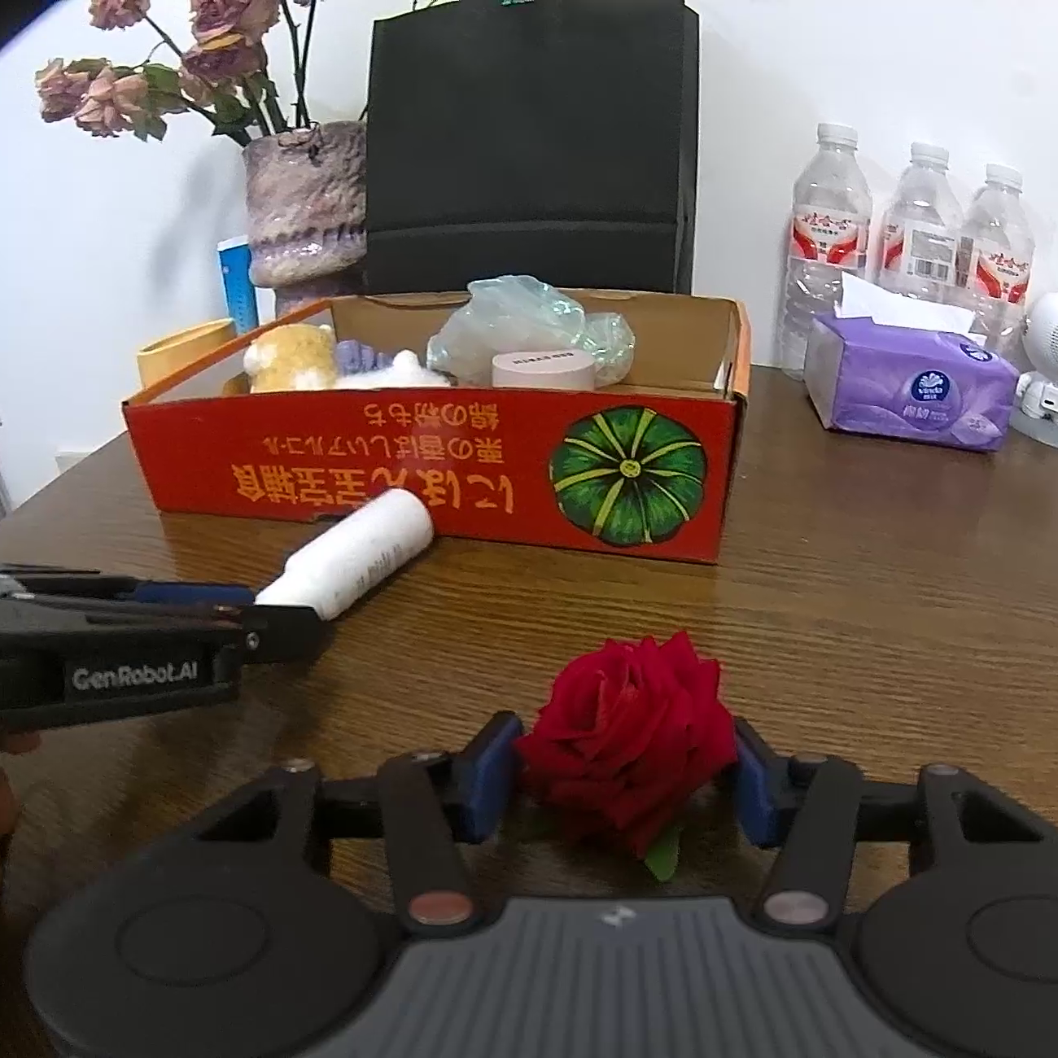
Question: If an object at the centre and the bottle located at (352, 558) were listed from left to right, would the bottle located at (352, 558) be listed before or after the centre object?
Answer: before

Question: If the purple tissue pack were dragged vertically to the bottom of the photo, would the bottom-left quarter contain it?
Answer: no

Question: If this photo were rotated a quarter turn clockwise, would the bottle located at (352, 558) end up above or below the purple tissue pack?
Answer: above

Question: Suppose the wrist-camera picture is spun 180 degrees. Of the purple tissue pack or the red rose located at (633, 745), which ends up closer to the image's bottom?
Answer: the purple tissue pack

